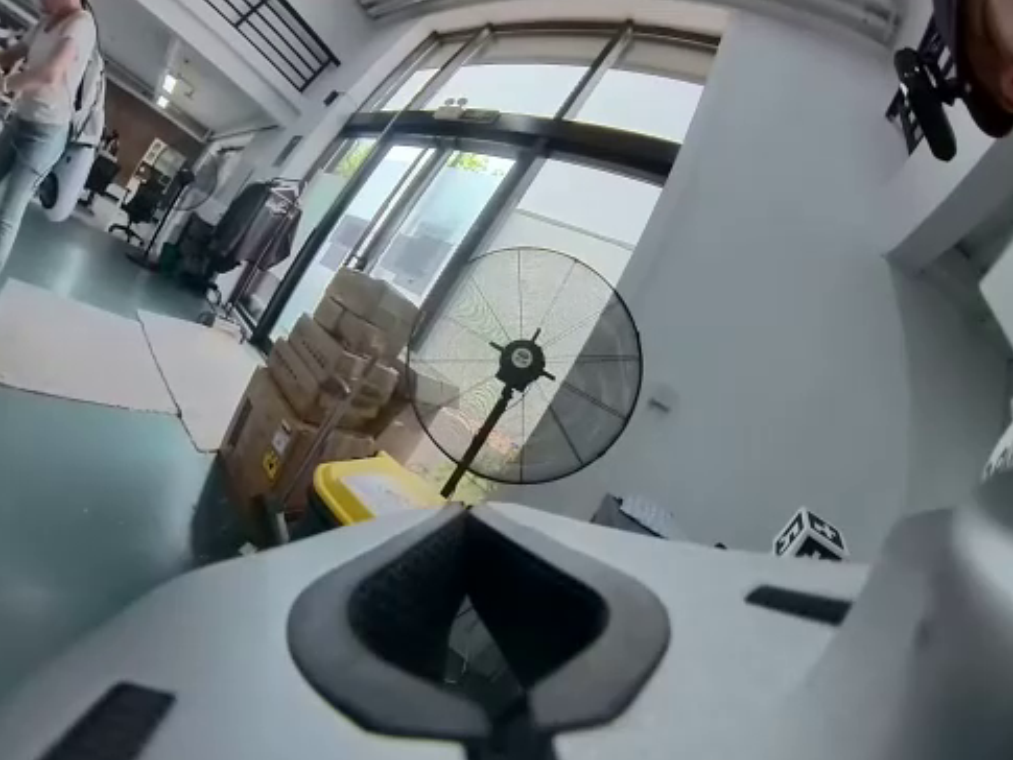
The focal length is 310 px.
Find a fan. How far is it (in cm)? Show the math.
Pixel: (525, 372)
Opposite edges: (507, 248), (541, 482)
Size in pixels = √((541 − 507)² + (482 − 248)²) = 236 px
Physical size ≈ 80.2 cm
Depth = focal length × physical size / size in pixels = 310 × 80.2 / 236 = 105.3 cm
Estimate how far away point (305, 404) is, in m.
1.035
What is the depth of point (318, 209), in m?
3.056
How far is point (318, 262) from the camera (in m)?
2.783
